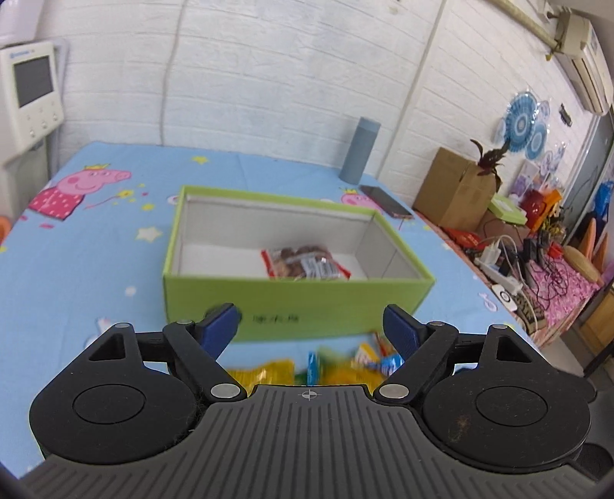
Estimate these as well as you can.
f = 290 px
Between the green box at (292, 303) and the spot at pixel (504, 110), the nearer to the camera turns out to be the green box at (292, 303).
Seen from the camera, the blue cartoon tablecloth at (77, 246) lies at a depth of 0.284 meters.
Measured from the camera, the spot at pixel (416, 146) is 0.890 meters away.
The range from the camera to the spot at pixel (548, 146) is 1.158 meters.
